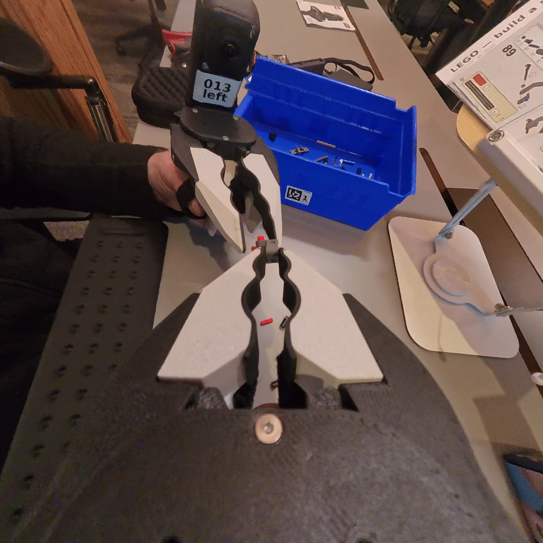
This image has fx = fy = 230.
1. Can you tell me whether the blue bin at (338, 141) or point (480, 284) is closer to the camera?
Point (480, 284).
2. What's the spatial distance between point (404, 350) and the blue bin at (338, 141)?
48.7 centimetres.
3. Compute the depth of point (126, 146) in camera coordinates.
29.6 centimetres.
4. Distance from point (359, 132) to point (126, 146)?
39.3 centimetres.
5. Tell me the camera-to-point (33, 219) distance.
47.4 centimetres.
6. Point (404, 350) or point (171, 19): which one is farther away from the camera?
Point (171, 19).
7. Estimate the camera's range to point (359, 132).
43.1 centimetres.
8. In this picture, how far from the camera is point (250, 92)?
42.6 centimetres.
